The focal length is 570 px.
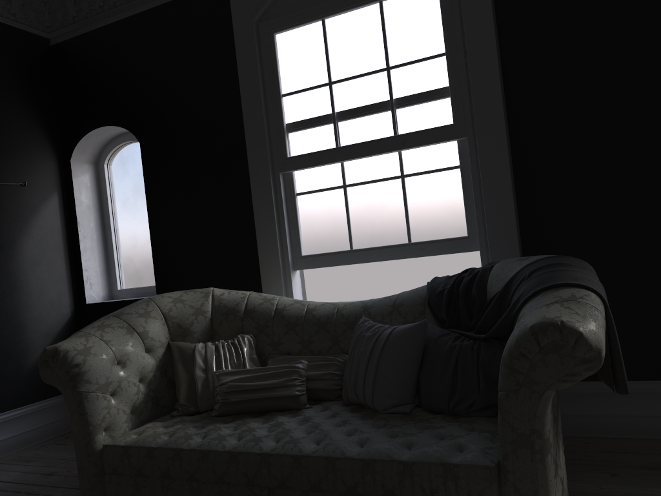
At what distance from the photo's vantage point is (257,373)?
10.4 ft

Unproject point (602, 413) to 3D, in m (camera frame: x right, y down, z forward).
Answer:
(1.62, 0.92, 3.42)

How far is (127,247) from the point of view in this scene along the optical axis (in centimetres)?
541

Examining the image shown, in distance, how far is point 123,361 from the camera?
10.6ft

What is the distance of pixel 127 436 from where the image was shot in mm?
2978

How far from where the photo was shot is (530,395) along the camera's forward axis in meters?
2.00

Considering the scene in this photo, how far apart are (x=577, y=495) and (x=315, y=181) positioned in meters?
2.54

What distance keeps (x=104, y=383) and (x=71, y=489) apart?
0.97 meters

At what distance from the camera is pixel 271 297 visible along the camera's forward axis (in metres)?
3.75

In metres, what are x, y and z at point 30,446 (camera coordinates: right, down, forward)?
(-2.42, 1.51, 4.62)

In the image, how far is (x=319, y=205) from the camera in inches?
163

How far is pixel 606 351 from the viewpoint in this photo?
89.9 inches

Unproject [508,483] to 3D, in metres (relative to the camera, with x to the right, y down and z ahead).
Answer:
(0.64, 0.80, 2.05)

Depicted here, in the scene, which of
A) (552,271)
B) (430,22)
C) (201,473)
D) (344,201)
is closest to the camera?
(552,271)

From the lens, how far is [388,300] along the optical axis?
3376 mm

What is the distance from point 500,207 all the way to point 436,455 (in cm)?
179

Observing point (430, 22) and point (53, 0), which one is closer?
point (430, 22)

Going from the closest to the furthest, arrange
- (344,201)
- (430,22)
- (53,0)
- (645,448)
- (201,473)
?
1. (201,473)
2. (645,448)
3. (430,22)
4. (344,201)
5. (53,0)

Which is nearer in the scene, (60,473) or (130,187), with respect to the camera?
(60,473)

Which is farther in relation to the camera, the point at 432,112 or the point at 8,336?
the point at 8,336

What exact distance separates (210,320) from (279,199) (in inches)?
41.6

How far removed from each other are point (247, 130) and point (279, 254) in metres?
0.95

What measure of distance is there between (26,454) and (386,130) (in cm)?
366
